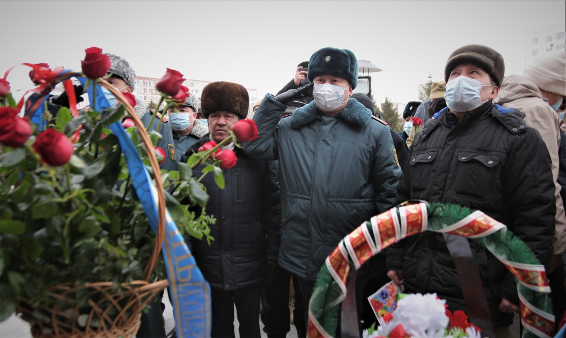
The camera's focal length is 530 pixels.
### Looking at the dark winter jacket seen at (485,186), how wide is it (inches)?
Close to 23.3 inches.

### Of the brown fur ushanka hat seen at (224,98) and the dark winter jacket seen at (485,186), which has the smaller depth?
The dark winter jacket, it seems.

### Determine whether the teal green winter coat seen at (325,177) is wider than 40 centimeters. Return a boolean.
true

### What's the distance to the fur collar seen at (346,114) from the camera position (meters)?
The fur collar seen at (346,114) sits about 2.432 meters away.

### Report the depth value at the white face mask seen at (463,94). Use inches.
The white face mask seen at (463,94) sits about 85.2 inches away.

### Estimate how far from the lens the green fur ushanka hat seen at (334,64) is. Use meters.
It's roughly 2.476 meters from the lens.

